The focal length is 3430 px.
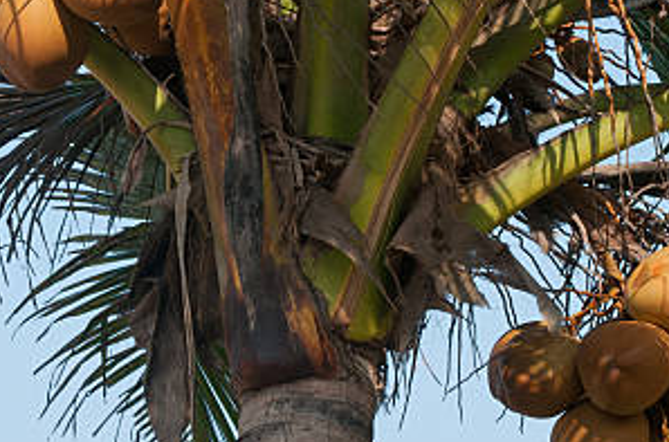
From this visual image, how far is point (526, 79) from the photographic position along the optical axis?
20.0ft

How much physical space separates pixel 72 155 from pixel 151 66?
1046 mm

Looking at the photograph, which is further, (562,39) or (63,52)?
(562,39)

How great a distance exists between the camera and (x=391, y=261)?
17.9 feet

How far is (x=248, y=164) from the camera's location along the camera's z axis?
5073 mm

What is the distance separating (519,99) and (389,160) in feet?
3.13

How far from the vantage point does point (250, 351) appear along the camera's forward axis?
509 centimetres

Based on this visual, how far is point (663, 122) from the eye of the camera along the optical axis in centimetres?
561

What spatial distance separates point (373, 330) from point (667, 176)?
30.1 inches

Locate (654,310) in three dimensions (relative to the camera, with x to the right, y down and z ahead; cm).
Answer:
(52, 15, 557)

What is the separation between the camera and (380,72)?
5.68 metres

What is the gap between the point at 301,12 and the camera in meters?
5.58

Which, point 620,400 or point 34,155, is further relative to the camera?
point 34,155

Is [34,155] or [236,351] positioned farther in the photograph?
[34,155]

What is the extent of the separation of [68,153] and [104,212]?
84 centimetres

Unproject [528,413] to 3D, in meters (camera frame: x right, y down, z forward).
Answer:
(0.32, 0.32, 5.68)

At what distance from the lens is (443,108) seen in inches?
203

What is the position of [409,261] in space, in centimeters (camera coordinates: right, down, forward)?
(12, 6, 550)

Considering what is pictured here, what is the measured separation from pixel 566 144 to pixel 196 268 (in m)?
0.67

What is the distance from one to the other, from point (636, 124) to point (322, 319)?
2.28 ft

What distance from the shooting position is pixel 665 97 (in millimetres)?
5608
